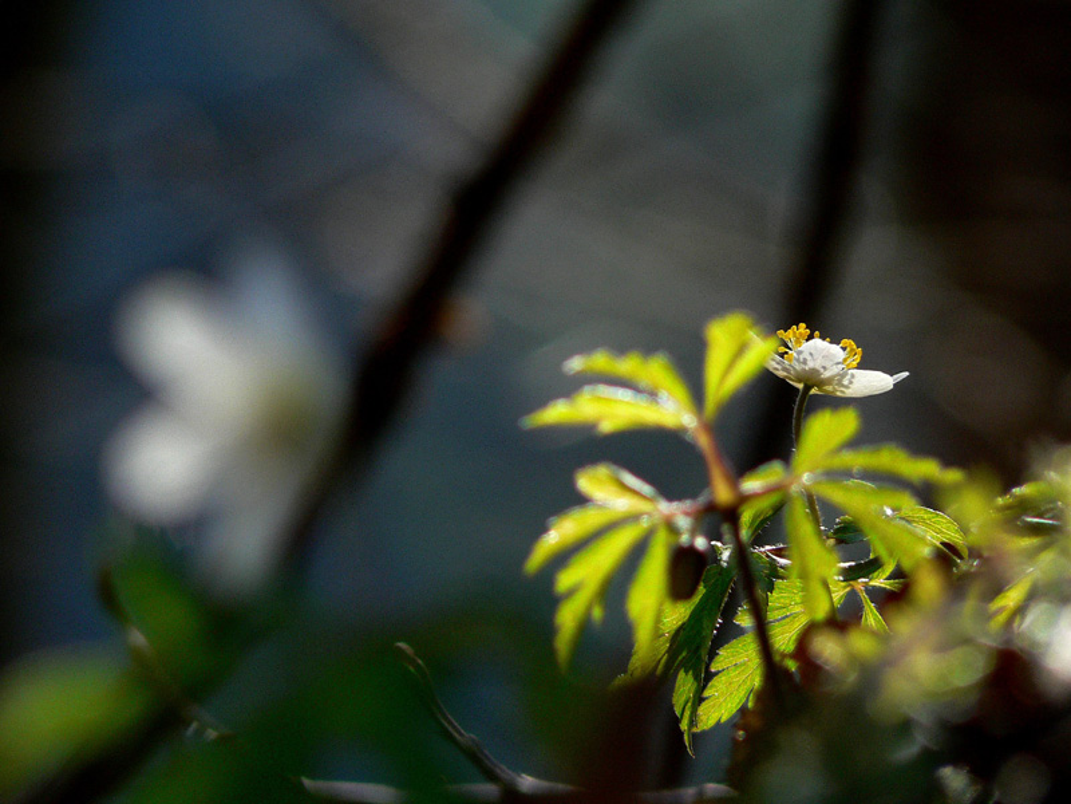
Which has the lower depth value, the surface at x=1056, y=678 or the out-of-focus flower petal @ x=161, y=466?
the surface at x=1056, y=678
Distance of the white petal @ x=188, y=347 from the lens?
0.125 m
What's the distance to the blurred white flower @ x=224, y=414 from the camera position?
0.126 m
